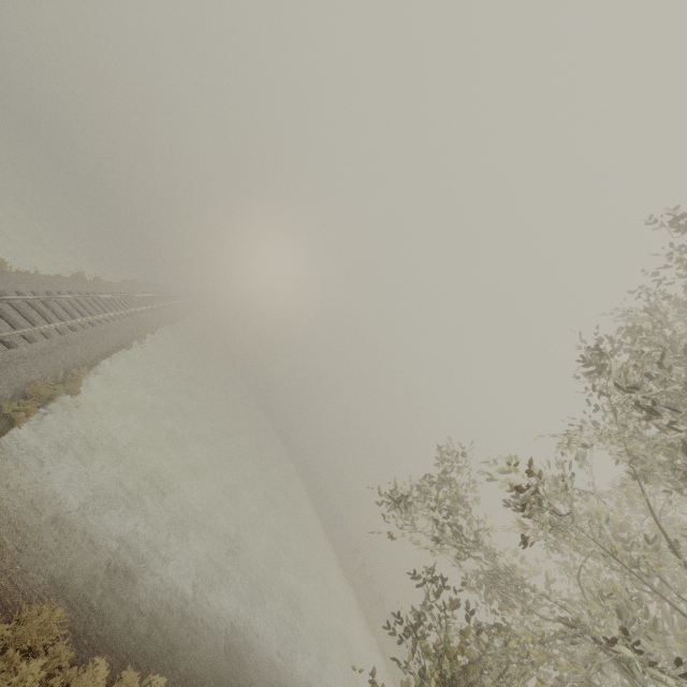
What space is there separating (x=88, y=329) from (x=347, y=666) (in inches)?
924

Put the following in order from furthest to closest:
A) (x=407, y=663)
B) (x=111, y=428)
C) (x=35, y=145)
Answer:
(x=35, y=145) > (x=111, y=428) > (x=407, y=663)

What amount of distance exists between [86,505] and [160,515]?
3.73 meters

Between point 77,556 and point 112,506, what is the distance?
286 cm

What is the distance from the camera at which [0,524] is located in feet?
27.3

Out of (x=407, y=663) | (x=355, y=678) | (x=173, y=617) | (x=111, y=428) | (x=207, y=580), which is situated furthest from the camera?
(x=355, y=678)

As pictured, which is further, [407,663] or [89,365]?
[89,365]

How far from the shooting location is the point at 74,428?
13.7 m

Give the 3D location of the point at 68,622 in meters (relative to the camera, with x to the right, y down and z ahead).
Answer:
(-6.40, 6.48, 7.99)

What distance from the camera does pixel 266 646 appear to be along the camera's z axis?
13.8m

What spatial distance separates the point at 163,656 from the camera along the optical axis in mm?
9461

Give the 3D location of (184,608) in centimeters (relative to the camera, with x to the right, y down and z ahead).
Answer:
(-533, 884, 1148)

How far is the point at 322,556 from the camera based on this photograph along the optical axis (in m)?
30.1

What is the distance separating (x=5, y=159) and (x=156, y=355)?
1073 inches

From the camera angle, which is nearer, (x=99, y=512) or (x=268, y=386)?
(x=99, y=512)

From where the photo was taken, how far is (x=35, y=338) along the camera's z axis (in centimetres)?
1389

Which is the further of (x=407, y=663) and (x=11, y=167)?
(x=11, y=167)

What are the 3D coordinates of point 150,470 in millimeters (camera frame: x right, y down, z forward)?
(-9177, 6058, 16359)
